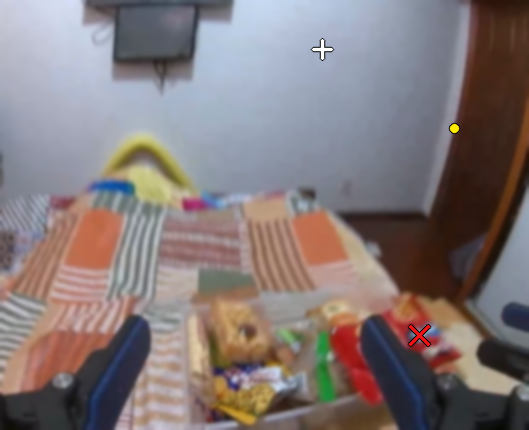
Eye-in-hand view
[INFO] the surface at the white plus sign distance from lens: 1.518 m
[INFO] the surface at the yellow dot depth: 1.929 m
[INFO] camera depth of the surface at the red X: 0.251 m
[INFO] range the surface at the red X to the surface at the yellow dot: 2.269 m
